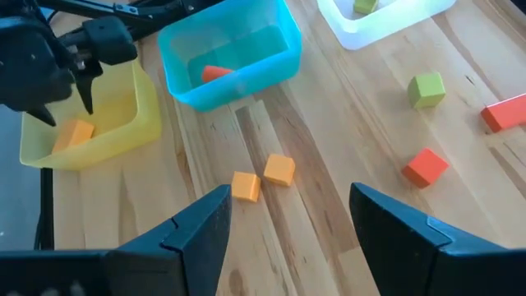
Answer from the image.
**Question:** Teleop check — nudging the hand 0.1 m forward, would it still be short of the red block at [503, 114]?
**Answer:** yes

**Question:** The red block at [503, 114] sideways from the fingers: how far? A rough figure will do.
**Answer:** 0.26 m to the right

